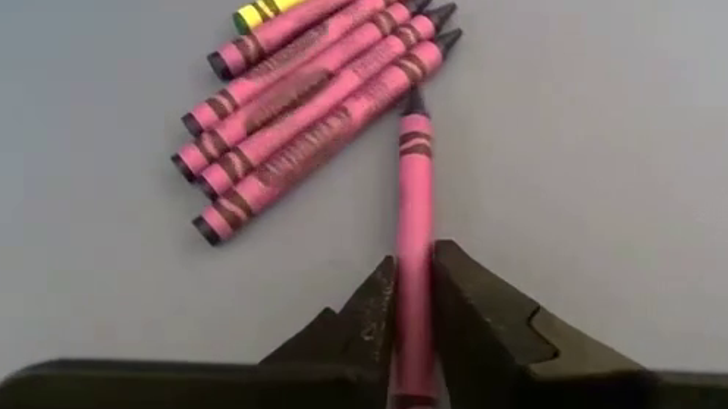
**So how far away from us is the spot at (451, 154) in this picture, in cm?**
11.2 centimetres

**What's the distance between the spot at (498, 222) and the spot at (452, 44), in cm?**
5.0 centimetres

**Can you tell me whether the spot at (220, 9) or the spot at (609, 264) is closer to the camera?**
the spot at (609, 264)

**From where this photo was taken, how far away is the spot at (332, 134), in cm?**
10.8 centimetres

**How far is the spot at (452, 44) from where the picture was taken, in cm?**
12.4 centimetres

